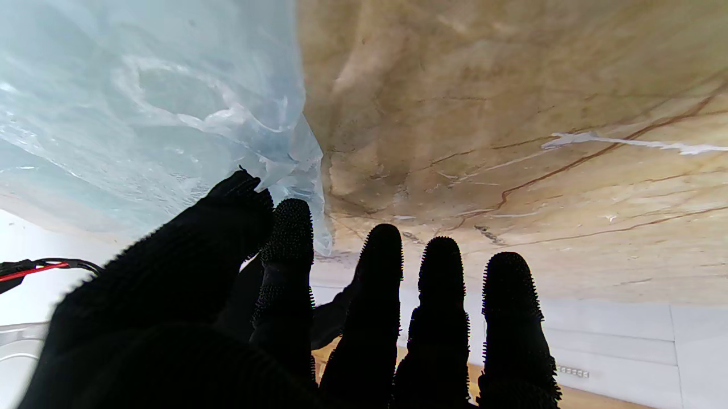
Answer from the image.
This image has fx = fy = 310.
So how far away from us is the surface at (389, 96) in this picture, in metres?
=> 0.081 m or so.
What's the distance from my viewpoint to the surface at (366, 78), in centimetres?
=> 7.6 cm from the camera.
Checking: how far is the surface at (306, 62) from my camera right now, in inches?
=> Somewhere near 2.9 in.
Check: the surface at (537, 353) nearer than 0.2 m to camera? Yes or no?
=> yes
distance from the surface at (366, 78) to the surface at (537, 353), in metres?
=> Somewhere around 0.098 m.
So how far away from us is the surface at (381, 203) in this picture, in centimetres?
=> Looks like 16.4 cm.
